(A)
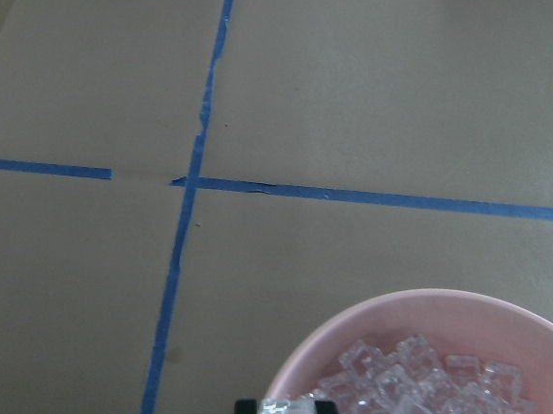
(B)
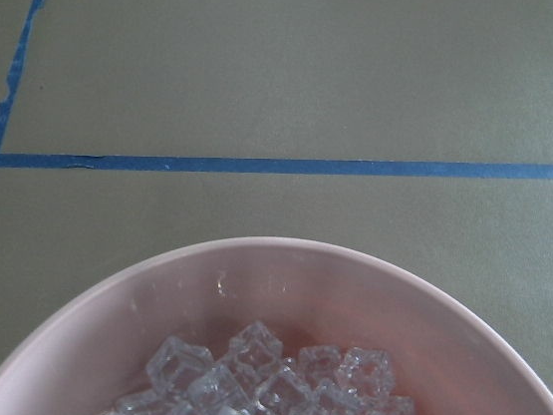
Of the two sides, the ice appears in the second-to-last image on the right.
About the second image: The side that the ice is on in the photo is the left.
